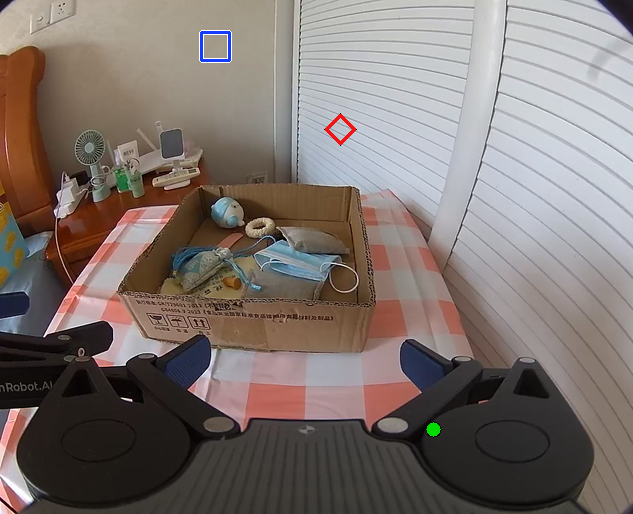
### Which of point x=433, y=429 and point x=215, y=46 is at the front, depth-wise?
point x=433, y=429

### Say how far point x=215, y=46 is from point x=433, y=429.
roughly 107.0 centimetres

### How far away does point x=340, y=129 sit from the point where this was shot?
roughly 70.3 centimetres

